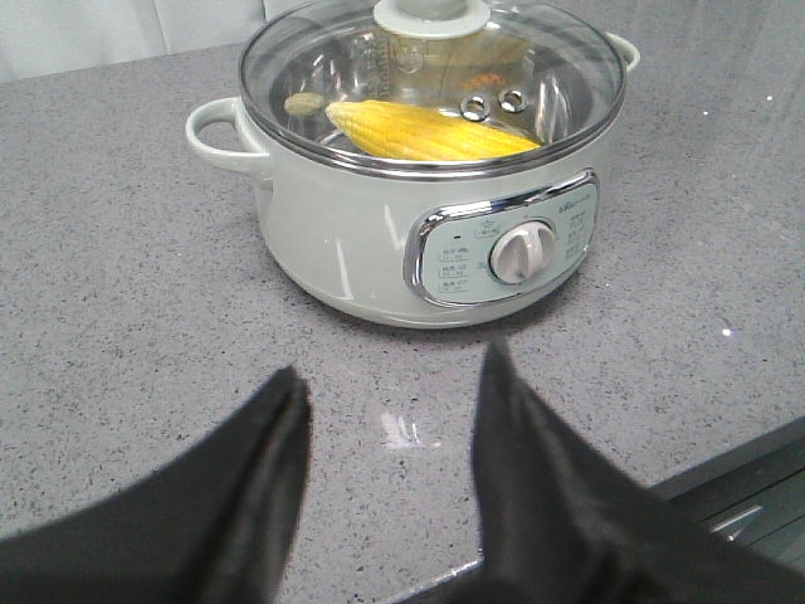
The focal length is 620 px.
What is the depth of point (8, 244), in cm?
47.6
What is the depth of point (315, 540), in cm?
31.2
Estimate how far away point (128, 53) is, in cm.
69.8
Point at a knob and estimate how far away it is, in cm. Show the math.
Position in the image: (521, 257)
Edges: (493, 272), (553, 232)
Size in the image = sqrt((553 - 493)^2 + (272 - 232)^2) = 72 px
Physical size ≈ 3.9 cm
Depth = focal length * physical size / size in the image = 620 * 3.9 / 72 = 33.6 cm
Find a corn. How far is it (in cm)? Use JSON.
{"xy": [384, 128], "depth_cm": 43.0}
